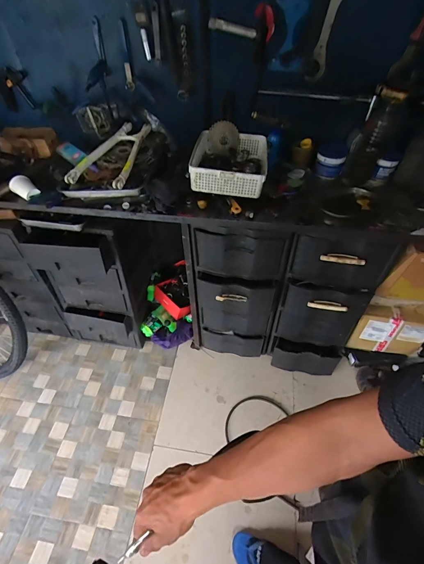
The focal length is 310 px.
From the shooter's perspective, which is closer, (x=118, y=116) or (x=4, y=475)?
(x=118, y=116)

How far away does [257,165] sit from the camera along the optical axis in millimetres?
1266

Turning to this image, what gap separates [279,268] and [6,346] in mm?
1332

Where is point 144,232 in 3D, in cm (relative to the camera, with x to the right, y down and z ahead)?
(-34.8, -25.5, 160.0)

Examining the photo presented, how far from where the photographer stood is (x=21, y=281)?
138.7 centimetres

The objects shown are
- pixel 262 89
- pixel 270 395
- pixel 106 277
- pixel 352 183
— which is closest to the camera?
pixel 262 89

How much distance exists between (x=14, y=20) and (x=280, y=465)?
1448 millimetres

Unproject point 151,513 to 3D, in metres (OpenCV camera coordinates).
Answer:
(-0.086, 0.331, 0.442)

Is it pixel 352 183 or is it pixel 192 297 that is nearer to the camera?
pixel 352 183

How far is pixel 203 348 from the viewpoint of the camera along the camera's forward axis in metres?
1.579

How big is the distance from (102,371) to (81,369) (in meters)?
0.103

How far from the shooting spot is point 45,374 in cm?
155.5

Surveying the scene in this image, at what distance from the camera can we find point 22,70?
1124 millimetres

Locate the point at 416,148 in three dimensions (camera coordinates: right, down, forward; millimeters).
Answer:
(697, -454, 1054)

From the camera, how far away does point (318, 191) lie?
43.45 inches

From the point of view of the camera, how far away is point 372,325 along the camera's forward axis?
127.7 centimetres

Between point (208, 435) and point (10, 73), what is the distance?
1.638 metres

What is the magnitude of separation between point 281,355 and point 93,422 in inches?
36.05

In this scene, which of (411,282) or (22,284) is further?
(22,284)

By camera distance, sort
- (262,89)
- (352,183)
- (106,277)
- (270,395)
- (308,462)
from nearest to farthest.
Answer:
(308,462) → (262,89) → (352,183) → (106,277) → (270,395)

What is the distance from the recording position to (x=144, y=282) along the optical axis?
5.797ft

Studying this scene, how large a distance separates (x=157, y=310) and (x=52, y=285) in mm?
525

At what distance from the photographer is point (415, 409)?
0.920 feet
